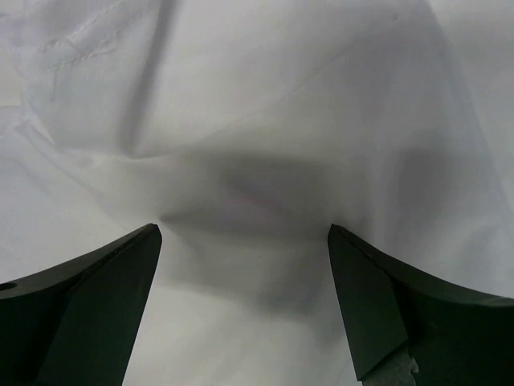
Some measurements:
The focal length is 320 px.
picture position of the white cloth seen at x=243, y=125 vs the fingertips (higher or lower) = higher
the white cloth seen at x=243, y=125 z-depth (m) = 0.134
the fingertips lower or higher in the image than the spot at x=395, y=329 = higher
